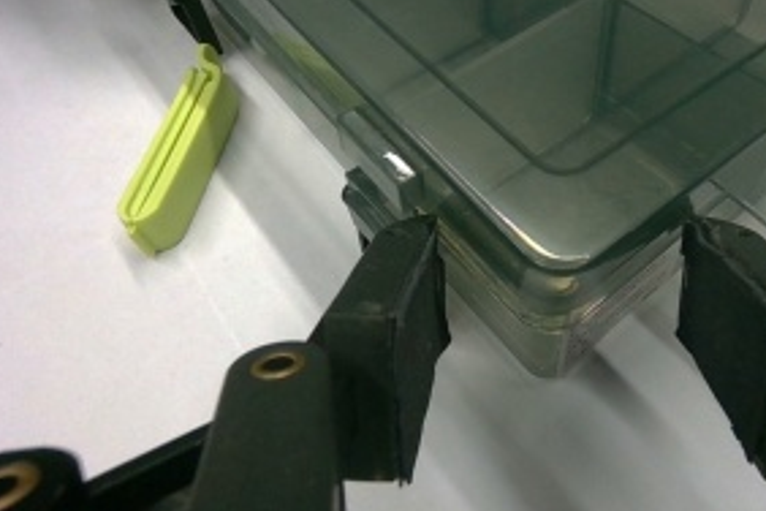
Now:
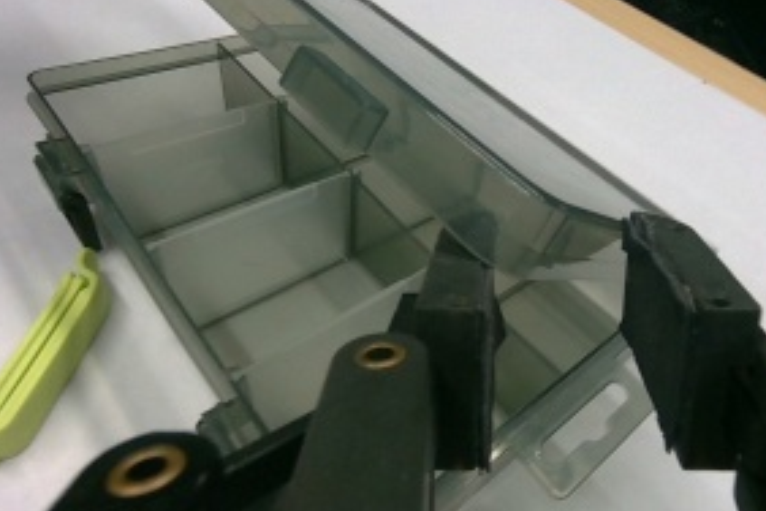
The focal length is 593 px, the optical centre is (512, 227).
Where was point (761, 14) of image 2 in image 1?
out of view
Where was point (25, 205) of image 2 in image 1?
[145, 19]
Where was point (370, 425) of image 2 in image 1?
on the gripper
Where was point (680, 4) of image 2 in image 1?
out of view
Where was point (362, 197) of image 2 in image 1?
out of view
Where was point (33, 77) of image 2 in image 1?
out of view
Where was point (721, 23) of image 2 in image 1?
out of view
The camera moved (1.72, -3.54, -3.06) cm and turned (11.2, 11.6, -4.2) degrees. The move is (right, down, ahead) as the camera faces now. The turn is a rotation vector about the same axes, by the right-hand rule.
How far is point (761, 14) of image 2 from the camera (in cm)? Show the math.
Same point in image 1: out of view, so can't triangulate
Depth ≈ 179.7 cm
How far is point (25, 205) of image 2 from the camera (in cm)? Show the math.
Same point in image 1: (145, 19)
Lens distortion: small
Without the rotation = (145, 19) rotated by (-11.2, -11.6, 4.2) degrees = (-4, 87)
Shift in y = 87 - 205 = -118 px
Pixels from centre = 87 - 227 = -140 px
Depth = (focal length × move down - pixels from centre × move ahead) / shift = (593 × (-3.54) - (-140) × (-3.06)) / (-118) = (-2099.22 - 428.4) / (-118) = -2527.62 / (-118) = 21.4 cm
